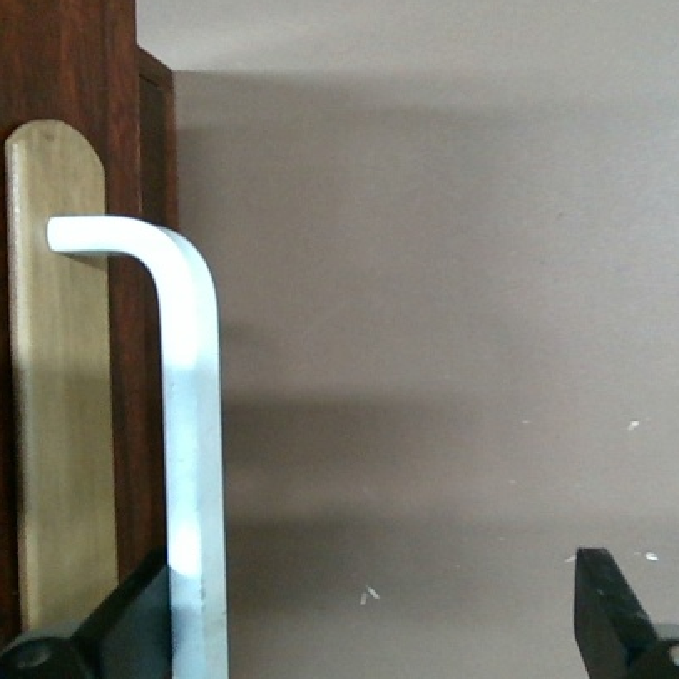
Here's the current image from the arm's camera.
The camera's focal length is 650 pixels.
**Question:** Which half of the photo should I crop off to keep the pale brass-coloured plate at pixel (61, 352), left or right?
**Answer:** right

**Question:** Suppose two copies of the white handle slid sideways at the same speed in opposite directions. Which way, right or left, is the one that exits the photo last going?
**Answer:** right

